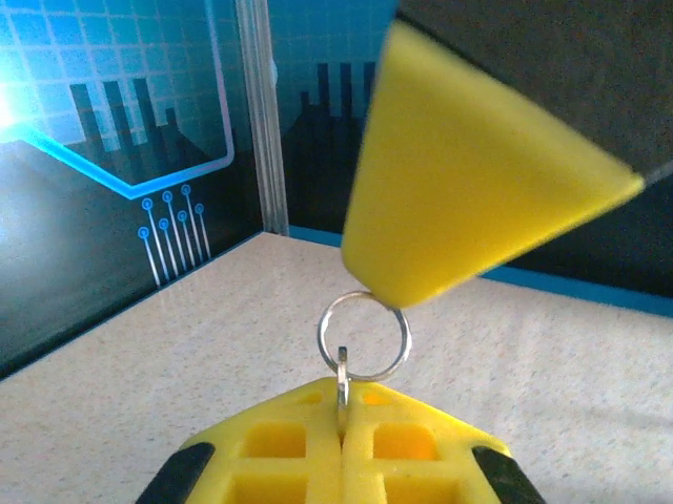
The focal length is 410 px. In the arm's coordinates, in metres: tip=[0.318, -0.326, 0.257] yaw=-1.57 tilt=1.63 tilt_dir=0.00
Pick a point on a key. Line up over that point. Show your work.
Key: at (344, 385)
Where the gripper would land: below the picture
Error right in the picture ≈ 0.001 m
Error up in the picture ≈ -0.006 m (as if seen from straight overhead; perspective puts the point's pixel above the landing spot)
Picture right, in the arm's axes = (cos(yaw), sin(yaw)) = (cos(-1.57), sin(-1.57)) = (0.001, -1.000)
Picture up, in the arm's axes = (-sin(yaw), cos(yaw)) = (1.000, 0.001)
Move = error right × picture right + error up × picture up = 0.001 × (0.001, -1.000) + (-0.006) × (1.000, 0.001) = (-0.006, -0.001) m
Goal = tip + move = (0.318, -0.326) + (-0.006, -0.001) = (0.312, -0.327) m
Distance to move = √((-0.006)² + (-0.001)²) = 0.006 m
Lined up to begin with (within 0.02 m)? 0.006 < 0.02, so yes
